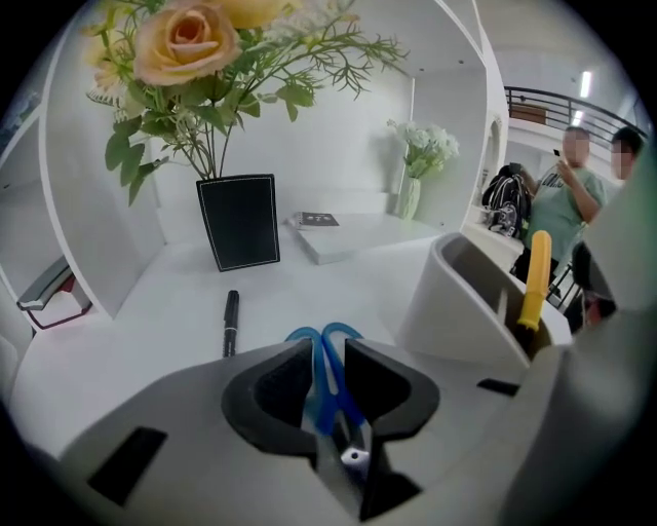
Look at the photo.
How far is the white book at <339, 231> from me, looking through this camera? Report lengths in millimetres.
292 millimetres

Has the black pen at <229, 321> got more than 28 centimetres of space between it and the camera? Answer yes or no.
no

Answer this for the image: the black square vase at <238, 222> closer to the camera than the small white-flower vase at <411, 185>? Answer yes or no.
yes

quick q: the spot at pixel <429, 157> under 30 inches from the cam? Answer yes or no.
yes

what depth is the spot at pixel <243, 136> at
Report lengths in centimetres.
24.8 centimetres

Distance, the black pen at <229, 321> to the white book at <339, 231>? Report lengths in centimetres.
23.3 centimetres

